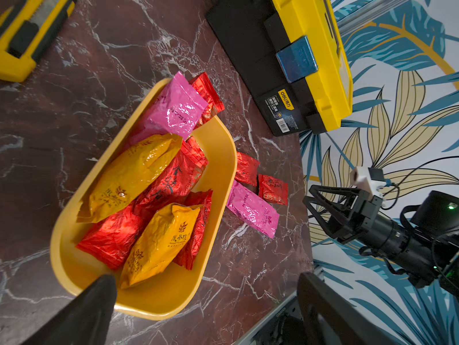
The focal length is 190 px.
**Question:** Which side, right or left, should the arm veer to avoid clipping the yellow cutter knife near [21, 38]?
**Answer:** right

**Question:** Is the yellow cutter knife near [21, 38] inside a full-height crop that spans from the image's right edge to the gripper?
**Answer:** no

